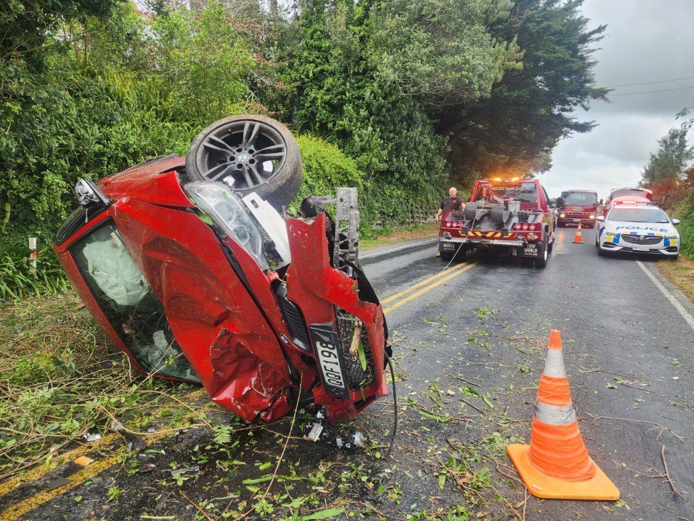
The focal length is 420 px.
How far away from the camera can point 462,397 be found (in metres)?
3.51

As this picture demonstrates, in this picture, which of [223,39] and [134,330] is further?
[223,39]

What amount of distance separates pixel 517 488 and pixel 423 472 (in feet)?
1.81

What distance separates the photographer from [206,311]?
103 inches

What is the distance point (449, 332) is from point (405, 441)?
8.10ft

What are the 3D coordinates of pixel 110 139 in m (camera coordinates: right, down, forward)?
(-3.98, -2.03, 7.02)

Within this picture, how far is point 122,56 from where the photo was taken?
898cm

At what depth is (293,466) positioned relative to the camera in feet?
8.27

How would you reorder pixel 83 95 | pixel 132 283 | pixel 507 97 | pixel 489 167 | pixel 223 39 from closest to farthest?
1. pixel 132 283
2. pixel 83 95
3. pixel 223 39
4. pixel 507 97
5. pixel 489 167

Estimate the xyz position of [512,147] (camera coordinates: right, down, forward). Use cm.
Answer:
(1095, -748, 2755)

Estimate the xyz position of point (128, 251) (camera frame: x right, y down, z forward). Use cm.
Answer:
(-160, -7, 306)

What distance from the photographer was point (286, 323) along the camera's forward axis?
7.95 feet

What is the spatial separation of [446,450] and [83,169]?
686 cm

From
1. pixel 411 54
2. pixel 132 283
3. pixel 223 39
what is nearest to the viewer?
pixel 132 283

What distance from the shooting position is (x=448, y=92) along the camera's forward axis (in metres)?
17.4

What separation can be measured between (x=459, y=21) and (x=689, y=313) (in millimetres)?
12979

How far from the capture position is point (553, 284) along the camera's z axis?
8.22m

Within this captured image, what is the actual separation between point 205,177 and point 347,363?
2186 millimetres

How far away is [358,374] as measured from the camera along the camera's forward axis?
2426 millimetres

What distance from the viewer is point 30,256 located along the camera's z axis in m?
6.00

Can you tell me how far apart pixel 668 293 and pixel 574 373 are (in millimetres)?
5180

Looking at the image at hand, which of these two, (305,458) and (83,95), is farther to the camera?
(83,95)

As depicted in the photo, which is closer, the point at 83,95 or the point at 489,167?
the point at 83,95
